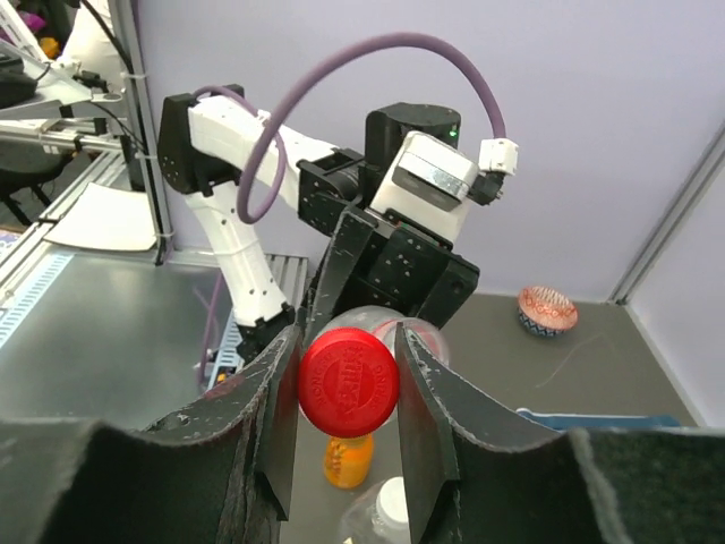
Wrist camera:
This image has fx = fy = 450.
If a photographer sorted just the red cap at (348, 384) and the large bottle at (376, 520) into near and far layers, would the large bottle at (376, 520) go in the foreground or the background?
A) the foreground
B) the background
B
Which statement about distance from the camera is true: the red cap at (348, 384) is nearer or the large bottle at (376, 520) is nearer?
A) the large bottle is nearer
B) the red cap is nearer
B
